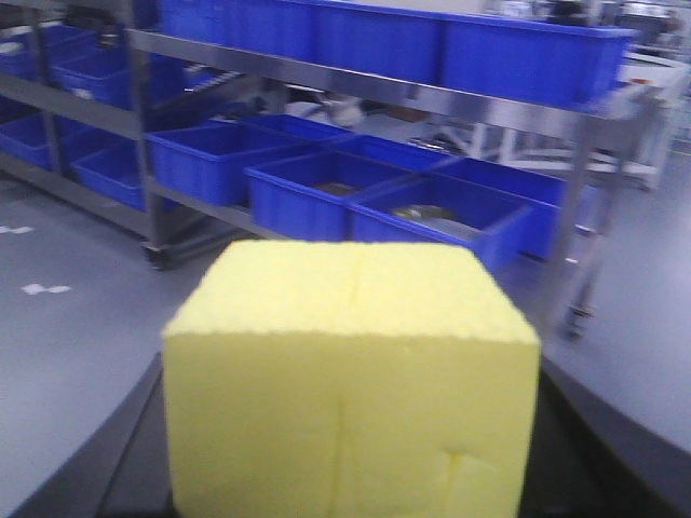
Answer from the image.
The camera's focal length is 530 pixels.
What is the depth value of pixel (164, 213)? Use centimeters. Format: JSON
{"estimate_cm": 208}
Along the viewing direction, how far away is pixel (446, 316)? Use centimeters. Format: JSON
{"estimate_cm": 8}
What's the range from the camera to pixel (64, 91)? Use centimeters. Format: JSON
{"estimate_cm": 211}
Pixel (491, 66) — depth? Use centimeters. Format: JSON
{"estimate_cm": 119}
